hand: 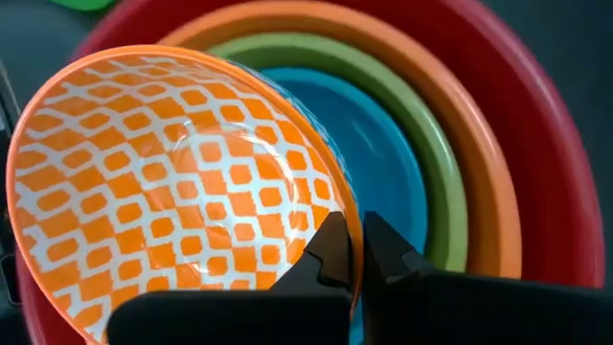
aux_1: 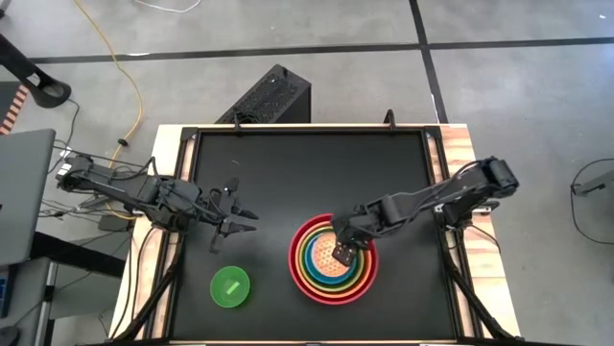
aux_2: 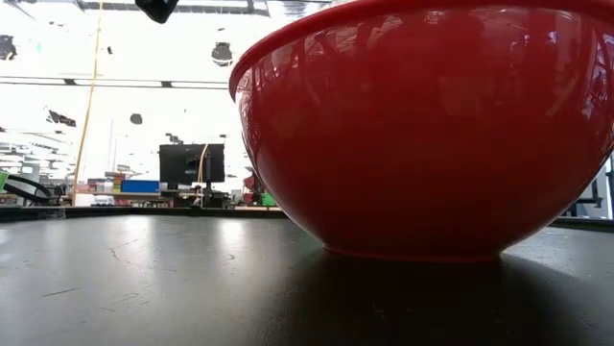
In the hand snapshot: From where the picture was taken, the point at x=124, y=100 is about 12.5 cm away.
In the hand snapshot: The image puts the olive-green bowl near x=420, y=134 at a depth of 14.6 cm.
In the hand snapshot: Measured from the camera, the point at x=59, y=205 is 13.0 cm away.
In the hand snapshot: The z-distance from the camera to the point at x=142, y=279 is 14.0 cm.
